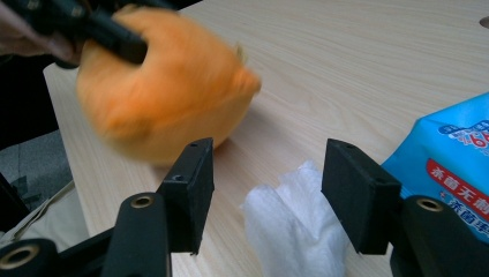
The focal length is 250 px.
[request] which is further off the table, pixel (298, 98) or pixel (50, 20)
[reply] Pixel (50, 20)
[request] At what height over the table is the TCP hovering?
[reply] ~9.2 cm
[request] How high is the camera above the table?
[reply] ~17.6 cm
